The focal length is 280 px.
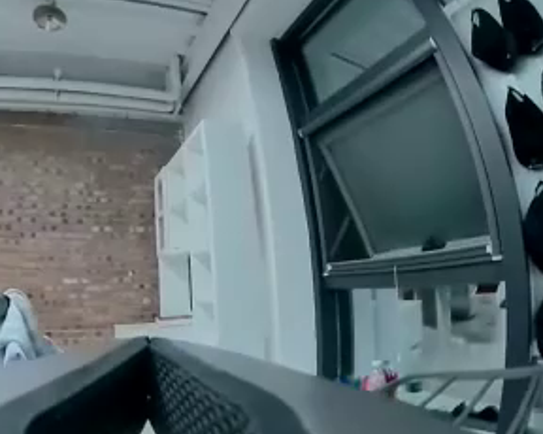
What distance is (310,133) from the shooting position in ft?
5.486

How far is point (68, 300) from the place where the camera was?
5.619 ft

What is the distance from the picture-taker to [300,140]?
170.8 centimetres

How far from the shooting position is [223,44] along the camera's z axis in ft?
6.203

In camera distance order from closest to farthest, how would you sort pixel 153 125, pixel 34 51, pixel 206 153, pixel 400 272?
pixel 400 272
pixel 206 153
pixel 34 51
pixel 153 125

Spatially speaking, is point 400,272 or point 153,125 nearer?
point 400,272

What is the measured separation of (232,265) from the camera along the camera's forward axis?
1.350m

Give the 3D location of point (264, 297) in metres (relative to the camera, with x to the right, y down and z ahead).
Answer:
(-0.021, 0.393, 1.433)

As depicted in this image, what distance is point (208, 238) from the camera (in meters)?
1.447

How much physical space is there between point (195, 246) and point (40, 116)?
1.807 m

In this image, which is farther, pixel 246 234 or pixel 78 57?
pixel 78 57

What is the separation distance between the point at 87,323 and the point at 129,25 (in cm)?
232.2

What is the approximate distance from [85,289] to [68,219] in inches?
22.64

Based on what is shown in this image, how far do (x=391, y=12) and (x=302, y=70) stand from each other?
0.697 m

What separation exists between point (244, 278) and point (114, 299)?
124.1cm

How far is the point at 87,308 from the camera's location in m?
1.794

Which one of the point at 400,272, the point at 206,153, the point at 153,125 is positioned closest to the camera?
the point at 400,272

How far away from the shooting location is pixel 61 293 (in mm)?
1687

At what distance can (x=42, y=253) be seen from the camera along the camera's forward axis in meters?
1.638

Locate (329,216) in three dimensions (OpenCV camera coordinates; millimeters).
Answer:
(317, -4, 1662)

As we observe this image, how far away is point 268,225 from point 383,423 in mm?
1421

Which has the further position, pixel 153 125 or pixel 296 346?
pixel 153 125

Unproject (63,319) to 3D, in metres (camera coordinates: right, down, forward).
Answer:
(-1.470, 0.819, 1.664)
